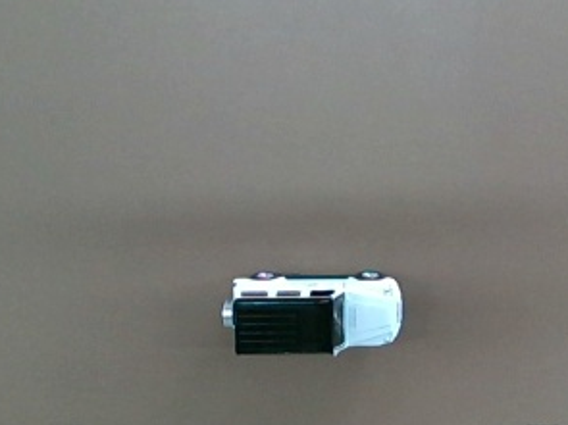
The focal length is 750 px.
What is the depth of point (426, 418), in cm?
59.5
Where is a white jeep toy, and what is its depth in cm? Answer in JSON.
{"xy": [278, 314], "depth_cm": 52.9}
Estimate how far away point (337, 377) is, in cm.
59.0
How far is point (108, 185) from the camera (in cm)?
56.5
